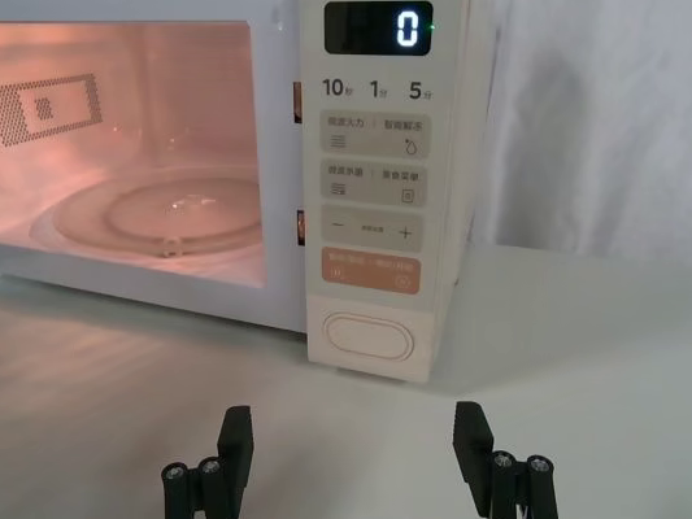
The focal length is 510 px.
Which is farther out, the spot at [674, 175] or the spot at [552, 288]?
The spot at [674, 175].

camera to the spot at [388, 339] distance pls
31.4 cm.

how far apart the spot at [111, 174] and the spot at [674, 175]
61.3 cm.

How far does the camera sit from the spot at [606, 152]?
55.5 cm.

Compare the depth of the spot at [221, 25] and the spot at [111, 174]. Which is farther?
The spot at [111, 174].

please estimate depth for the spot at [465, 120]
28.5 cm.

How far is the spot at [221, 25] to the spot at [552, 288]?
35.2 cm.

